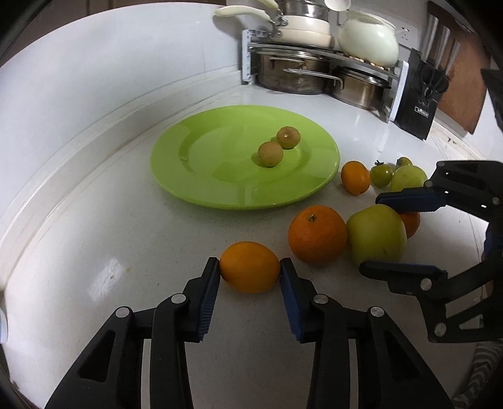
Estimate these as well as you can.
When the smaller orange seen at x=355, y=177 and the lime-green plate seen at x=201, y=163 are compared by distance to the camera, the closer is the smaller orange.
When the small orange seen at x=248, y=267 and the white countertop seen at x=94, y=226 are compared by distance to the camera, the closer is the small orange.
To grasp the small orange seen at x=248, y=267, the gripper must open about 0.036 metres.
